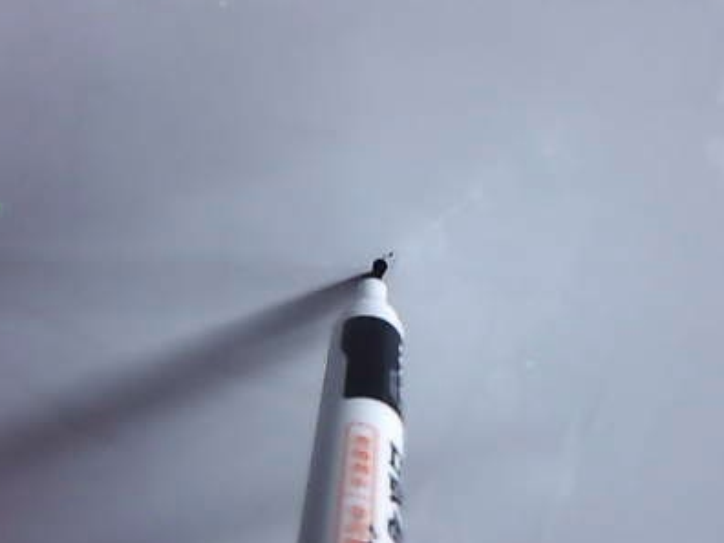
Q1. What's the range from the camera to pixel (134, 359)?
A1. 0.216 metres

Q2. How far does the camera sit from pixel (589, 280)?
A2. 0.183 metres

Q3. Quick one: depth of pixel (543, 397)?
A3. 0.196 metres

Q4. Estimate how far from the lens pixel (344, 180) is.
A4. 0.187 metres

